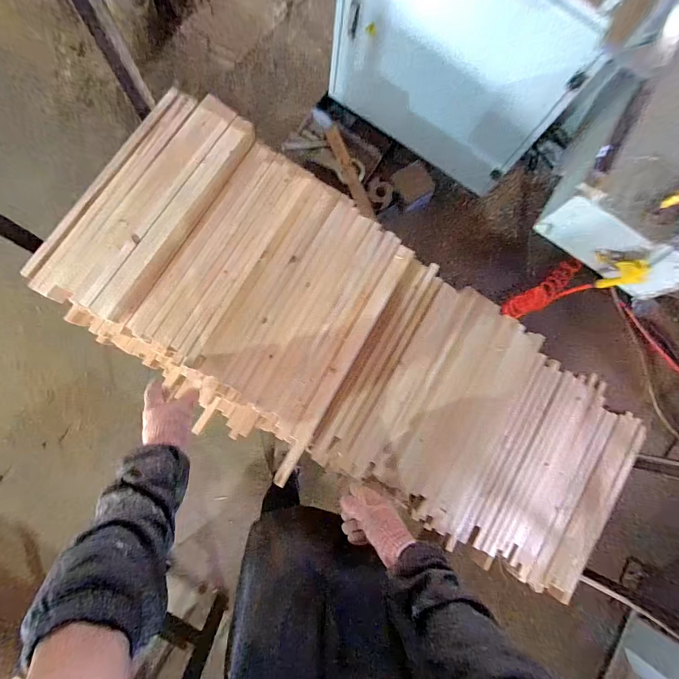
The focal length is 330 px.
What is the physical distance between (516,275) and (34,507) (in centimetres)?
213.0

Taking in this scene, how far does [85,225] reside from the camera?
24.71 inches

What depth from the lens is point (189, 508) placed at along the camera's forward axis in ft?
3.779

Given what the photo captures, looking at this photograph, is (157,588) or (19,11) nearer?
(157,588)

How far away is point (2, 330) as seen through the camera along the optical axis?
119.2 centimetres

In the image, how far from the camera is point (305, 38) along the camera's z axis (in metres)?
1.577

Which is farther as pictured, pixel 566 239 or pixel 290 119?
pixel 290 119

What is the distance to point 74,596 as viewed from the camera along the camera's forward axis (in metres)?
0.296

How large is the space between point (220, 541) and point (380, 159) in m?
1.625

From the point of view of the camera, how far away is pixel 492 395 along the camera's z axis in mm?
801

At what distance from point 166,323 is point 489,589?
147.3cm

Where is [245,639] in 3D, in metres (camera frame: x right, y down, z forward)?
(-0.148, 0.474, 0.498)

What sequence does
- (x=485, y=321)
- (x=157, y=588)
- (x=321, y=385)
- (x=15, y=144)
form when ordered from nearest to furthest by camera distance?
(x=157, y=588)
(x=321, y=385)
(x=485, y=321)
(x=15, y=144)

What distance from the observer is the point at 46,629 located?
271 mm

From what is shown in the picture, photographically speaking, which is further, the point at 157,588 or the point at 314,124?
the point at 314,124

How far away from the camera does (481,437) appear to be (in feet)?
2.586

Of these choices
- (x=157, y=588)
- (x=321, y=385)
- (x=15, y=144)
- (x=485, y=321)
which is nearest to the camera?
(x=157, y=588)

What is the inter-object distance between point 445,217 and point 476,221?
0.446 ft

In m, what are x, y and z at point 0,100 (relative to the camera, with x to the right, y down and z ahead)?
(-1.445, -1.013, 1.428)

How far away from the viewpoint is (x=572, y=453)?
85.3cm

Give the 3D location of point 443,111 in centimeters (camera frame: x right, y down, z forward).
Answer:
(37.7, -82.2, 123.8)

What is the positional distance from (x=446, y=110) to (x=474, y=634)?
1.466 metres

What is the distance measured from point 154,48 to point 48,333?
1.256 m
